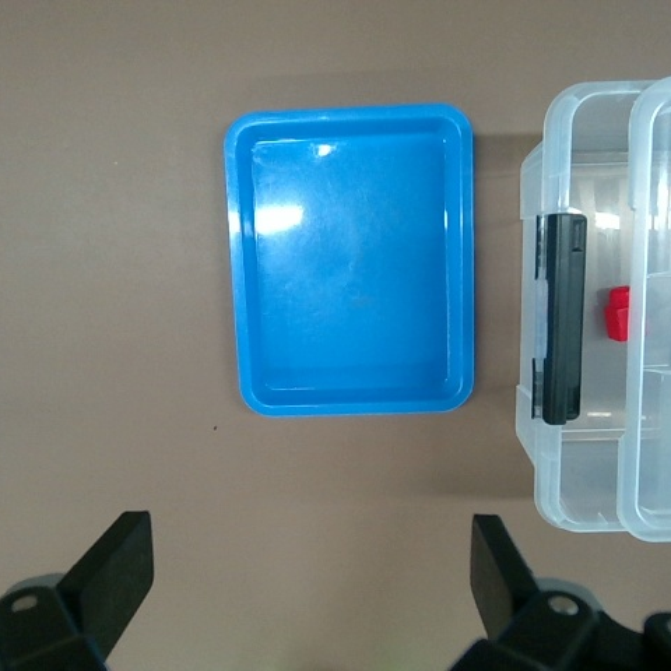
Q: I'm about to grab the blue tray at (351, 245). How wide is it?
(A) 15.0 cm
(B) 26.5 cm
(C) 46.8 cm
(D) 8.5 cm
A: B
Q: From where this photo was taken, how far away is the blue tray at (351, 245)?
(A) 110.0 cm
(B) 195.9 cm
(C) 61.8 cm
(D) 348.9 cm
A: C
